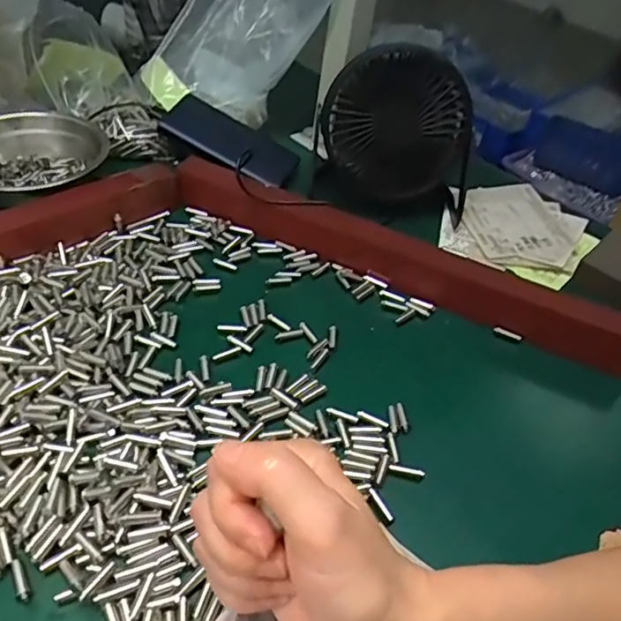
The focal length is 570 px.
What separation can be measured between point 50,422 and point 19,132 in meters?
0.283

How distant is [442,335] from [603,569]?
0.216 m

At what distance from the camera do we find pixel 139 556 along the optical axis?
0.943ft

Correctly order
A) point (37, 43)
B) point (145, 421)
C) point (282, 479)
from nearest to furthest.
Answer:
1. point (282, 479)
2. point (145, 421)
3. point (37, 43)

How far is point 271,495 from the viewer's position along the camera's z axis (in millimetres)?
196

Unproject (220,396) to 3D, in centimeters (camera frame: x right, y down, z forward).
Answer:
(-5.7, 5.5, 36.5)

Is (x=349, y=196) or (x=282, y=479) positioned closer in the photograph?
(x=282, y=479)

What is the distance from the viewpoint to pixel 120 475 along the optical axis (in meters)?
0.315

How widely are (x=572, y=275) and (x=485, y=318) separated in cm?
10.5

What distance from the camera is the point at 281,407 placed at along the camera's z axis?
364 mm

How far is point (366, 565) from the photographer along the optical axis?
7.75 inches

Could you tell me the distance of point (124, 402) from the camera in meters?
0.354

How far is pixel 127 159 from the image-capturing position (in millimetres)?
560

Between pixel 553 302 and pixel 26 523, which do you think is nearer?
pixel 26 523

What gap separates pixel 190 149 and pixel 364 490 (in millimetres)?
378

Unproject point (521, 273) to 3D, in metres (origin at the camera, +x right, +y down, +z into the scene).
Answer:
(0.179, -0.032, 0.488)

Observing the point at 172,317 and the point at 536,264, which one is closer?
the point at 172,317

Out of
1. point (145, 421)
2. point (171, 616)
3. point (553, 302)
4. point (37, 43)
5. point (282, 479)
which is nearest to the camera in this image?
point (282, 479)

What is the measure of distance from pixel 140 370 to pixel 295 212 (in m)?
0.180

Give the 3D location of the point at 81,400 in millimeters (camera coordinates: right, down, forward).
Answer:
(-140, 55, 352)

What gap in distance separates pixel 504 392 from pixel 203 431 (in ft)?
0.788

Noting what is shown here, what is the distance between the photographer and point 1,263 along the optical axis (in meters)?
0.421

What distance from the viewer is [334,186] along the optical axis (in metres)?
0.558
